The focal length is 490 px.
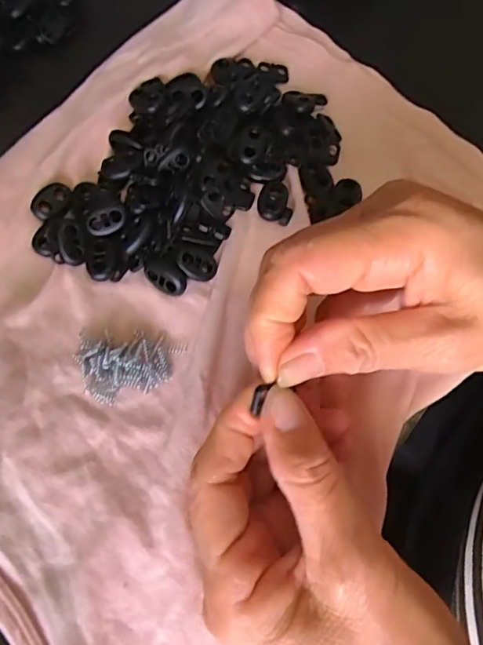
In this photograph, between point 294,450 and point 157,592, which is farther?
point 157,592

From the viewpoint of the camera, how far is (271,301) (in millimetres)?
162

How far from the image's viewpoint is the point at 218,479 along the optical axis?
17.0 cm

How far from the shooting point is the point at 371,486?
0.20 metres

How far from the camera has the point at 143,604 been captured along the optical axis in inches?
7.64

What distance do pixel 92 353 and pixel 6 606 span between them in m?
0.11

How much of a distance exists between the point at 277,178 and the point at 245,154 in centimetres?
2.1

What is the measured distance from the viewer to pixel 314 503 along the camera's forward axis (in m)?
0.16

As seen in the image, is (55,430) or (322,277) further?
(55,430)

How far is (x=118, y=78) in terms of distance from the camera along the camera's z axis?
10.46 inches

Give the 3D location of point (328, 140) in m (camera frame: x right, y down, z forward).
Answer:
(0.046, -0.097, 0.263)

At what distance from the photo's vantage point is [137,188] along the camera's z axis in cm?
24.0

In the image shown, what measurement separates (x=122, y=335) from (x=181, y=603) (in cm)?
11.7

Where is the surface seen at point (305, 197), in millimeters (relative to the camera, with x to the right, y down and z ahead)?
(33, -64, 253)

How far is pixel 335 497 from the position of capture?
158 millimetres

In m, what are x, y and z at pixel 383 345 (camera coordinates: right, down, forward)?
(0.048, 0.008, 0.167)

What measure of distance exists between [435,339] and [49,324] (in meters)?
0.17

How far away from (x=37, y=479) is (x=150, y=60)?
223mm

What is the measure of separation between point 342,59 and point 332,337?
194mm

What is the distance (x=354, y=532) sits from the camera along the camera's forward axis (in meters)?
0.15

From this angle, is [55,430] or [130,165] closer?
[55,430]

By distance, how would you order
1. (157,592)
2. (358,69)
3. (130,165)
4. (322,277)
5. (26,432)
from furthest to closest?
(358,69) > (130,165) > (26,432) > (157,592) > (322,277)

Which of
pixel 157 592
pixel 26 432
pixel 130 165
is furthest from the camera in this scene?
pixel 130 165
